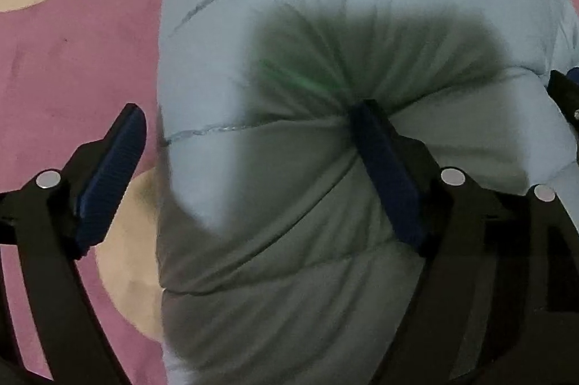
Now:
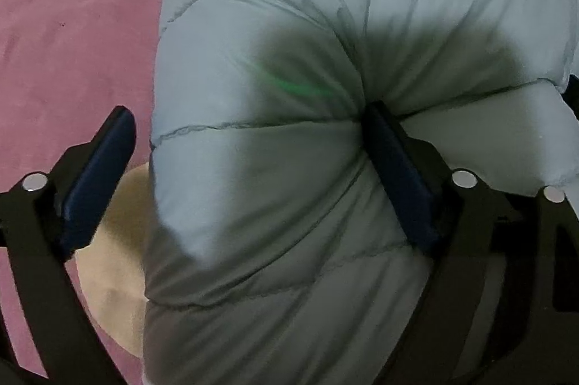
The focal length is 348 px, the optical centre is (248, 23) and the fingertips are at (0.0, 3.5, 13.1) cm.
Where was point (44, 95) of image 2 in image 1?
[55, 108]
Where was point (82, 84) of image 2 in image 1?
[89, 97]
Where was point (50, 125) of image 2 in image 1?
[63, 136]
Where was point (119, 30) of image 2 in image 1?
[121, 44]
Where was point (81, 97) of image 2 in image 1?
[90, 109]
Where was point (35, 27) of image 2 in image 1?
[39, 42]
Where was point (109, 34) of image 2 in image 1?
[112, 48]
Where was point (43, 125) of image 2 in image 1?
[56, 137]
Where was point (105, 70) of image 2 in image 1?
[110, 83]
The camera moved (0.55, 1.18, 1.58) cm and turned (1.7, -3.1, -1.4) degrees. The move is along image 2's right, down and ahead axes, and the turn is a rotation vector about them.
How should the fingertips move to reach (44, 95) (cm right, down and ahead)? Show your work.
Same point in image 1: (55, 108)
Lens distortion: large, but it mostly cancels out here
Corrected for the turn = (55, 108) rotated by (-1.7, 3.1, 1.4) degrees = (76, 112)
Shift in x = 76 - 44 = 32 px
Pixels from centre = 76 - 248 = -172 px
Depth = (focal length × move right - pixels from centre × move ahead) / shift = (348 × 0.55 - (-172) × 1.58) / 32 = (191.4 - (-271.76)) / 32 = 463.16 / 32 = 14.5 cm
Right of the camera ≈ -9.9 cm
Down from the camera ≈ 3.5 cm
Offset = (right, down, depth) - fingertips = (-9.9, 3.5, 14.5) - (0.0, 3.5, 13.1) = (-9.9, 0.0, 1.4) cm
Between the fingers? no
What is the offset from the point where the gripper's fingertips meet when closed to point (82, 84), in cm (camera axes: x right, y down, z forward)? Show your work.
Same point in image 1: (89, 97)
Lens distortion: large, but it mostly cancels out here
Corrected for the turn = (89, 97) rotated by (-1.7, 3.1, 1.4) degrees = (108, 102)
Shift in x = 108 - 82 = 26 px
Pixels from centre = 108 - 248 = -140 px
Depth = (focal length × move right - pixels from centre × move ahead) / shift = (348 × 0.55 - (-140) × 1.58) / 26 = (191.4 - (-221.2)) / 26 = 412.6 / 26 = 15.9 cm
Right of the camera ≈ -8.4 cm
Down from the camera ≈ 3.1 cm
Offset = (right, down, depth) - fingertips = (-8.4, 3.1, 15.9) - (0.0, 3.5, 13.1) = (-8.4, -0.4, 2.8) cm
Between the fingers? no
